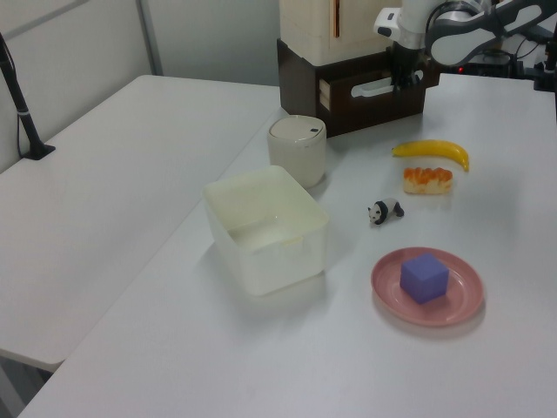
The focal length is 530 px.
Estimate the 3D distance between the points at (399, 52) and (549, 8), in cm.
35.4
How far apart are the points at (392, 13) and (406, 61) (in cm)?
11.1
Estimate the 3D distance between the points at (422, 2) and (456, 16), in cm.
8.3
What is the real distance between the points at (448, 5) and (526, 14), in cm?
17.0
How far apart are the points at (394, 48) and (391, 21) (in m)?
0.070
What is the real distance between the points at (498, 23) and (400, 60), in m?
0.289
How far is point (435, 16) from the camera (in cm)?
110.4
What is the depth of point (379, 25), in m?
1.176
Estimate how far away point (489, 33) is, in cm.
98.1
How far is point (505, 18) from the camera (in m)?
0.951
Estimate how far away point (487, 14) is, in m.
0.967
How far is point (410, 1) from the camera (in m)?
1.083
